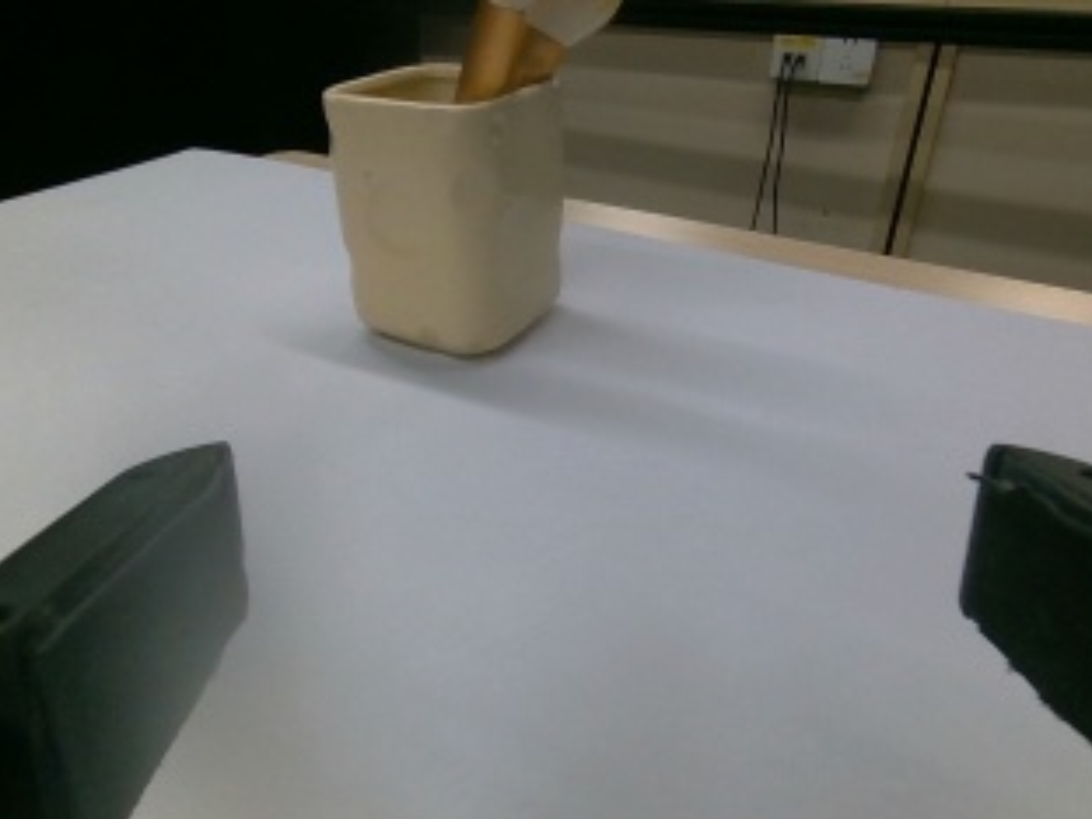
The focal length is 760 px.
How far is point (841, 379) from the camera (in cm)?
32.0
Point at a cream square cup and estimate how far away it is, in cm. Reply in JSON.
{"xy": [446, 166], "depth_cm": 28.7}
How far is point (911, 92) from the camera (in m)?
1.294
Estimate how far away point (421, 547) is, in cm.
24.1
